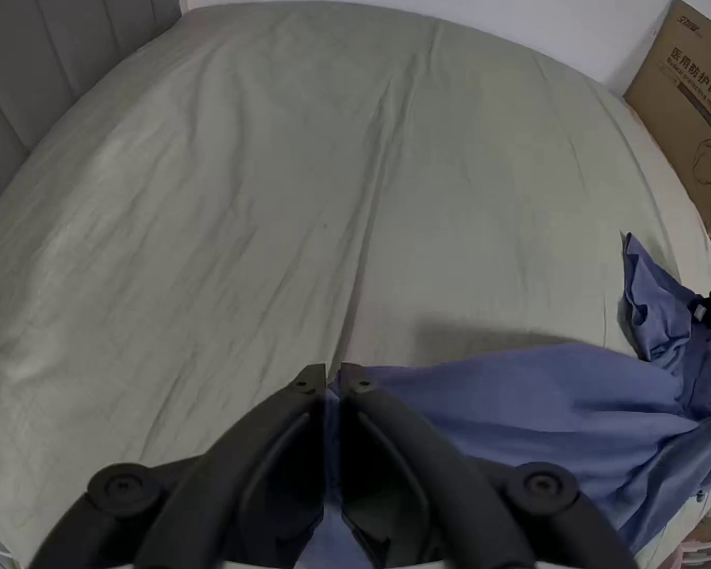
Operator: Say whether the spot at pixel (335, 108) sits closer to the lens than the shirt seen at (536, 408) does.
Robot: Nope
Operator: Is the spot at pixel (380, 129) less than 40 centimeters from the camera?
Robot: Yep
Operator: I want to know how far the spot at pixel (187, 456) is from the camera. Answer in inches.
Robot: Around 6.2 inches.
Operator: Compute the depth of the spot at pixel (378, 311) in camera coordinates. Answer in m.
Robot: I'd estimate 0.216 meters.
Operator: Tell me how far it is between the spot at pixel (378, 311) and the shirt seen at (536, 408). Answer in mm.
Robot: approx 146 millimeters
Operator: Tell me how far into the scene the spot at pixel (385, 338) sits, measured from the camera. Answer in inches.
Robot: Close to 8.2 inches.
